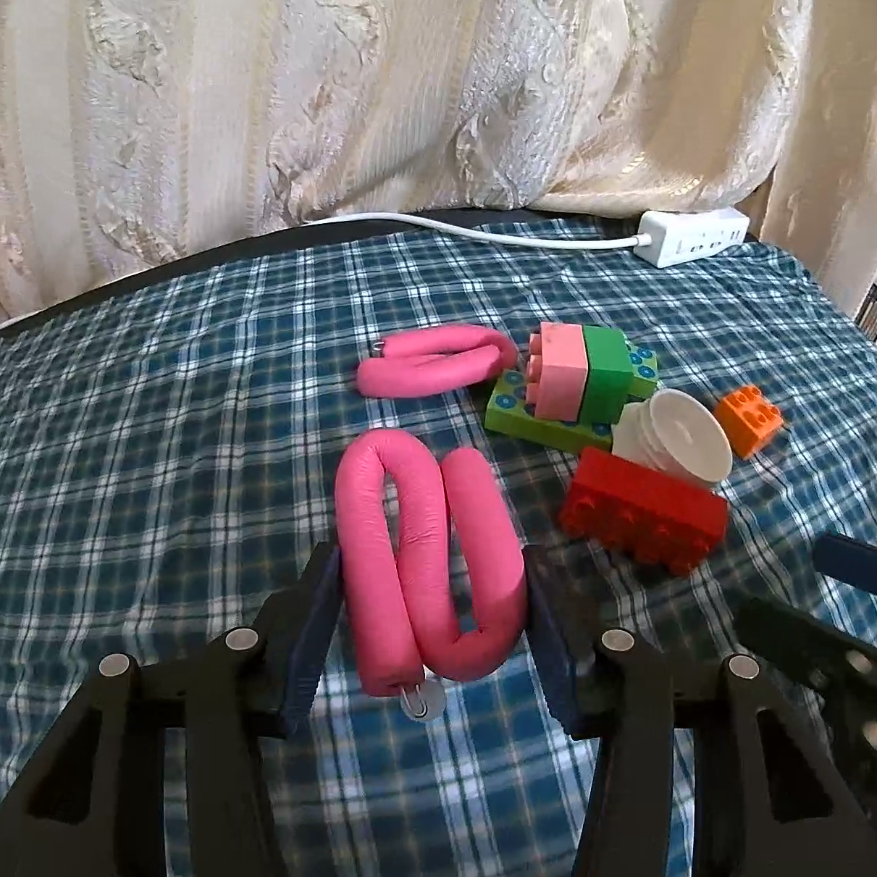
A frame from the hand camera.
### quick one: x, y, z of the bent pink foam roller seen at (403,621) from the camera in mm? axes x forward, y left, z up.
[98, 6, -43]

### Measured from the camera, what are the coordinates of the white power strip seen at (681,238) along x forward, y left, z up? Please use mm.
[317, -222, 174]

